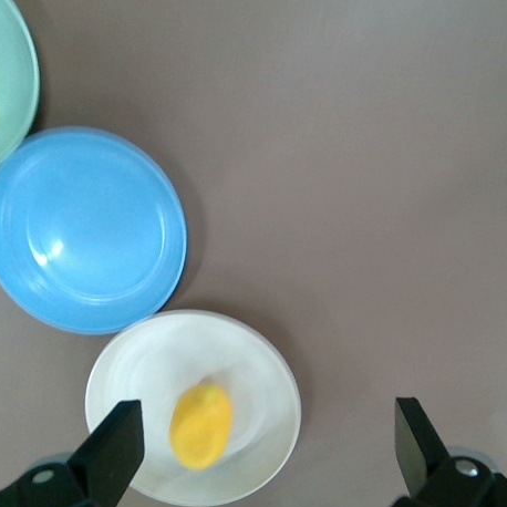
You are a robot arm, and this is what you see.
Q: Do you know how wide the lemon is?
a) 115 millimetres
b) 402 millimetres
c) 215 millimetres
d) 62 millimetres
A: d) 62 millimetres
Q: Give an estimate of the overall length of the lemon.
a) 27 millimetres
b) 48 millimetres
c) 87 millimetres
A: c) 87 millimetres
